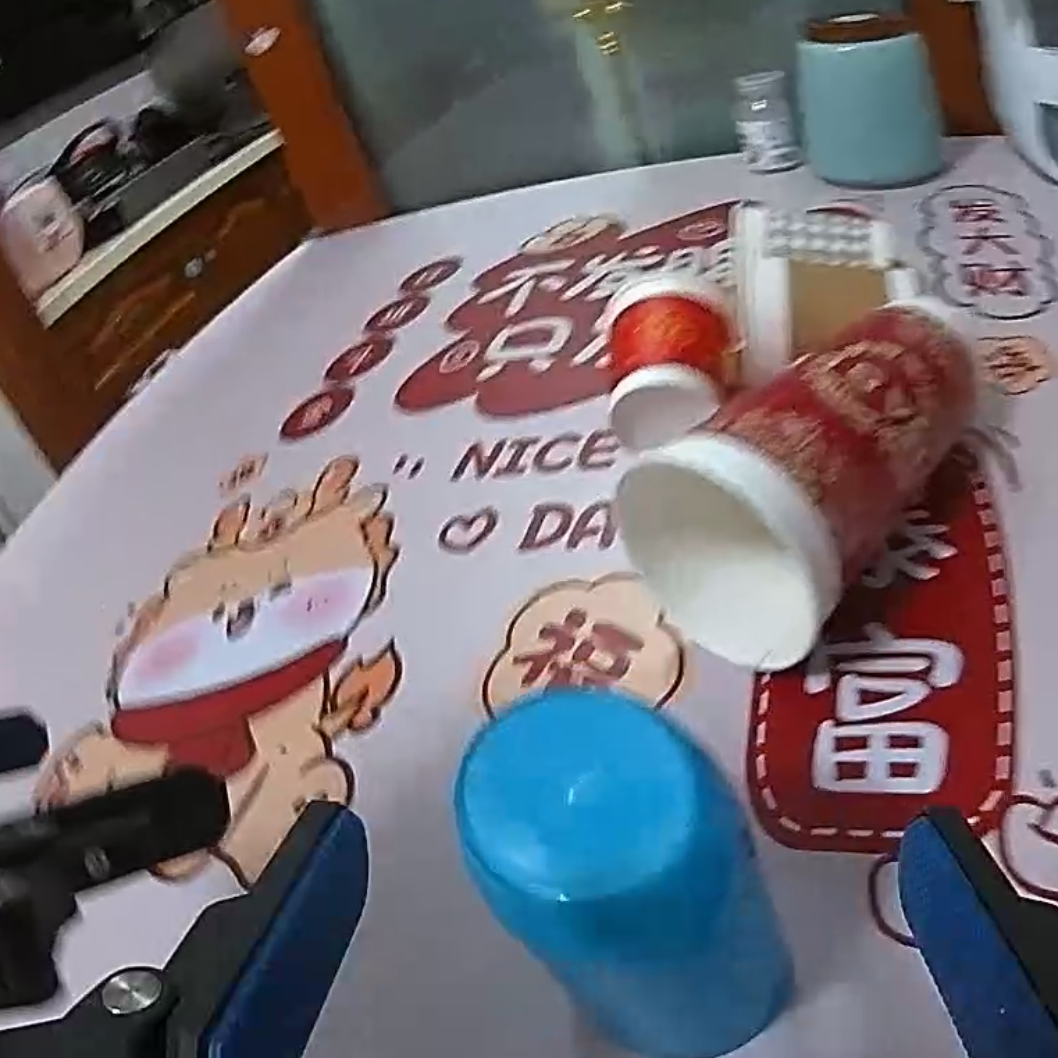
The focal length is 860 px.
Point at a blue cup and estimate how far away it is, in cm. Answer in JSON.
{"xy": [606, 843], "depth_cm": 16.4}
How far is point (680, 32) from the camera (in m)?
0.712
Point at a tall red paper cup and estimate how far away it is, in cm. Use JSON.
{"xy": [791, 460], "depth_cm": 26.8}
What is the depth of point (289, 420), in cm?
56.9
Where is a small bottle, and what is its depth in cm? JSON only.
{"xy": [761, 96], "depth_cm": 63.9}
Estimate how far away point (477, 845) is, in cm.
17.2
